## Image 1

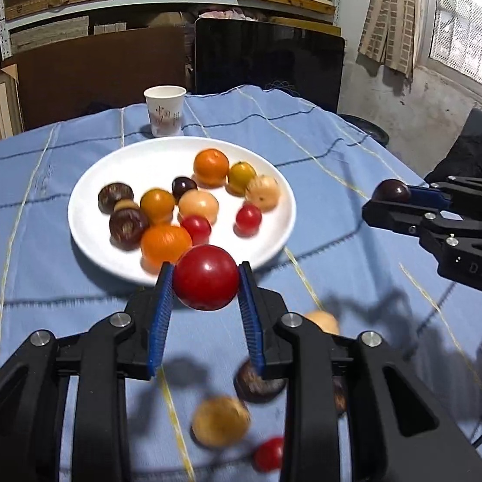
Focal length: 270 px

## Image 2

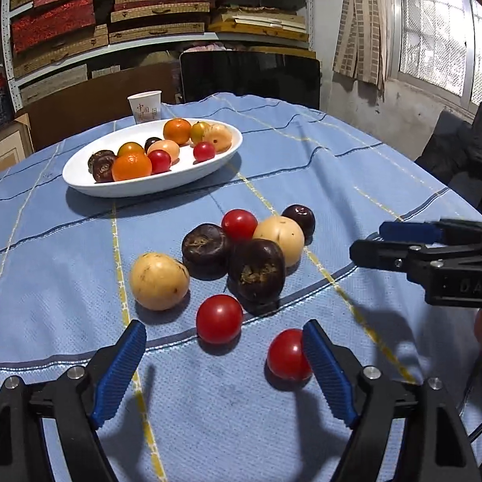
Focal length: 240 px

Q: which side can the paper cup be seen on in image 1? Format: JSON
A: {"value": "left"}
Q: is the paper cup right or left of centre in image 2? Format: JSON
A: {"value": "left"}
